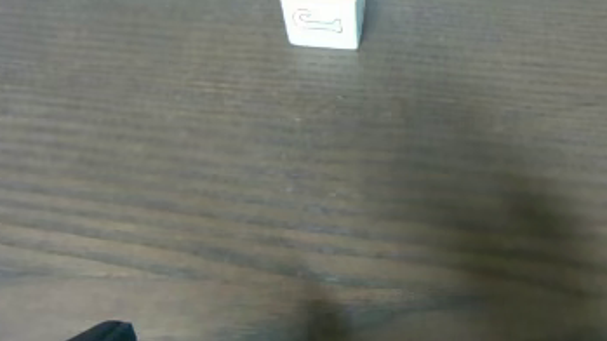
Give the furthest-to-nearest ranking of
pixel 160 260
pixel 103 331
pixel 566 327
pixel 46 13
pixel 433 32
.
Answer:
1. pixel 46 13
2. pixel 433 32
3. pixel 160 260
4. pixel 566 327
5. pixel 103 331

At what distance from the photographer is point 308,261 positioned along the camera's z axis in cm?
19.5

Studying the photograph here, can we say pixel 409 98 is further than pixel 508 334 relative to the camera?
Yes

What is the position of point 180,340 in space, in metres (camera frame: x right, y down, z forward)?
(-0.038, 0.054, 0.189)

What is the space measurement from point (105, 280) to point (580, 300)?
0.158 m

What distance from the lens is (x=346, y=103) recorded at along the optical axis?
0.737ft

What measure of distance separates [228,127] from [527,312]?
129 mm

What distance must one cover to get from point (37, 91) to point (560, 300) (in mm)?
215

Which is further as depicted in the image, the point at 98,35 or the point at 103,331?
the point at 98,35

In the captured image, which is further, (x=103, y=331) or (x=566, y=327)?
(x=566, y=327)

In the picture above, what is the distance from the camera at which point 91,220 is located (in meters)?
0.214

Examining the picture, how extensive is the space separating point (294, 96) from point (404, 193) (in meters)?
0.061

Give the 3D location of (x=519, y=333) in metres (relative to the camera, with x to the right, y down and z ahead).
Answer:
(0.069, 0.052, 0.174)

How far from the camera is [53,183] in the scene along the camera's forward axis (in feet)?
0.732

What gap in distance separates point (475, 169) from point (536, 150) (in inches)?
1.00

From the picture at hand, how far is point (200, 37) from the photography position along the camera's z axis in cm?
25.0

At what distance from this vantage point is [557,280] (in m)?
0.180

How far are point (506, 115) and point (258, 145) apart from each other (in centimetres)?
9.7

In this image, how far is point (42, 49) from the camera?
0.839ft

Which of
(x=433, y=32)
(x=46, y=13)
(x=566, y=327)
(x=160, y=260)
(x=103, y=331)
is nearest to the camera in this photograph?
(x=103, y=331)

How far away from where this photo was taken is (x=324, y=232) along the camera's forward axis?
20.0 centimetres

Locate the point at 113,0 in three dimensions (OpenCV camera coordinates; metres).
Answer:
(-0.083, -0.076, 0.266)

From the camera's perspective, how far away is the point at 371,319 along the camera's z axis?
0.183m
